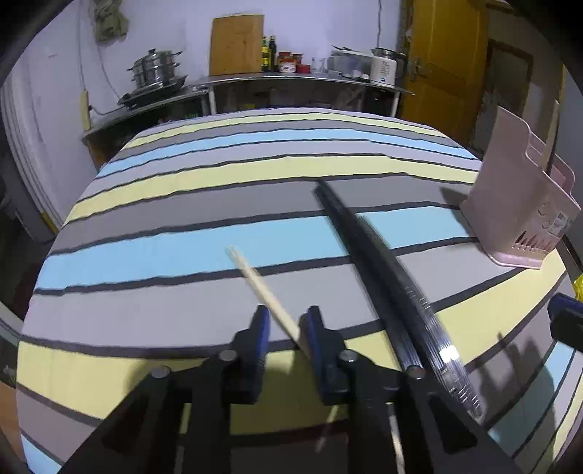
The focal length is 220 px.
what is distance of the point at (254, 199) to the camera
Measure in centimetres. 19.3
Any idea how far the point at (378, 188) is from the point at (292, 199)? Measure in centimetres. 9.1
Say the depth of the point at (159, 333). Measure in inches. 4.5
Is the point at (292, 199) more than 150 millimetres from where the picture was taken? Yes
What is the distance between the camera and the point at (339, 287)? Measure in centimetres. 13.9
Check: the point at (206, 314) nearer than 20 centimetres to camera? Yes
